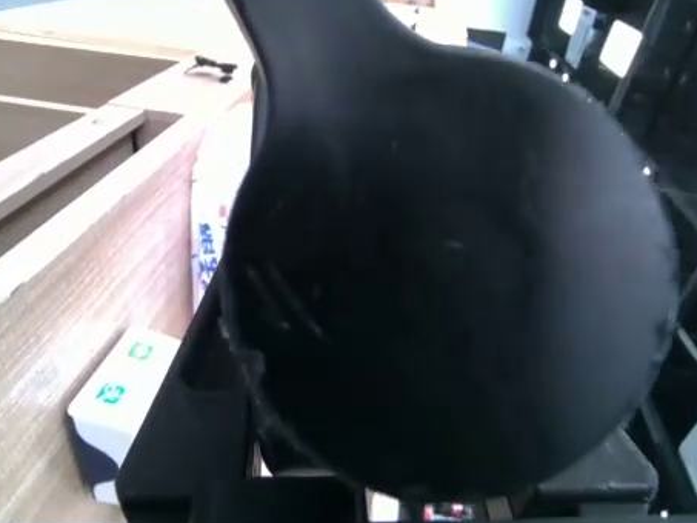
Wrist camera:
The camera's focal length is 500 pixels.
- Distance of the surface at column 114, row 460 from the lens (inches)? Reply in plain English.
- Approximately 13.2 in.
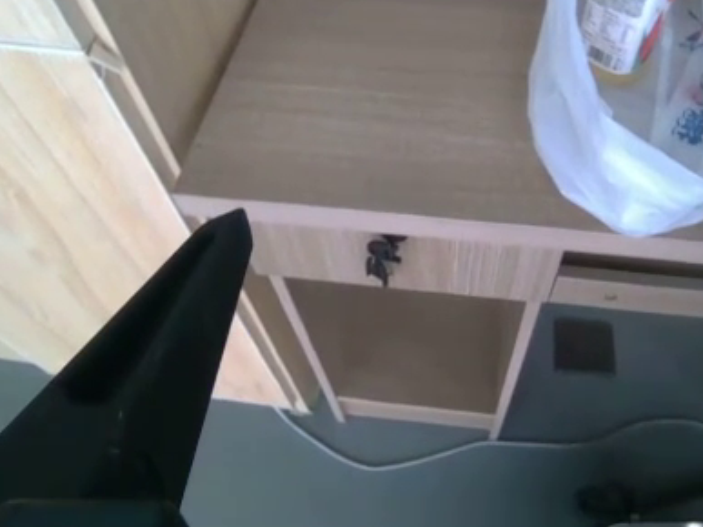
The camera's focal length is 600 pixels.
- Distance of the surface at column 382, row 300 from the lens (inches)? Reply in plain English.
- Approximately 43.7 in.
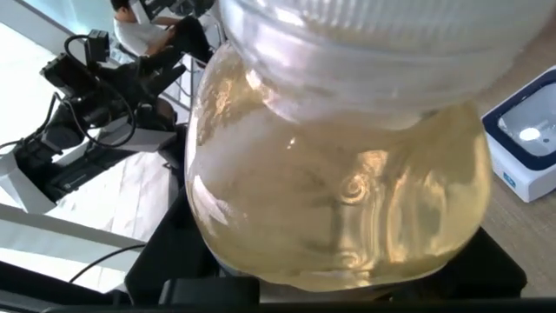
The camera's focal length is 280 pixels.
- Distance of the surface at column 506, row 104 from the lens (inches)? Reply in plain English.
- Approximately 12.8 in.
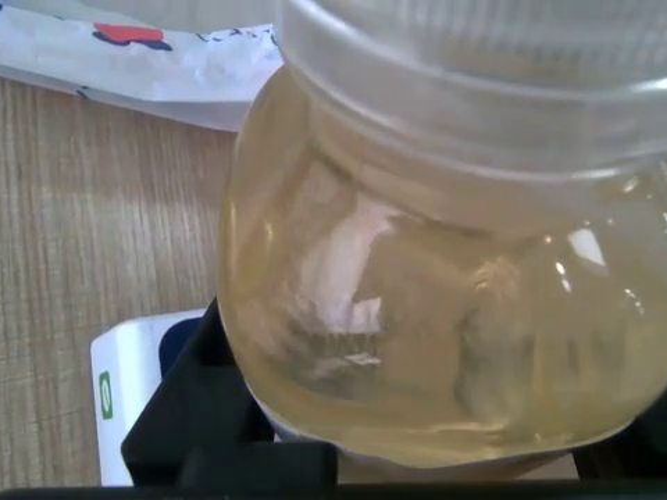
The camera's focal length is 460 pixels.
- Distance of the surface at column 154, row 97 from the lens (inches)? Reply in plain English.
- Approximately 7.9 in.
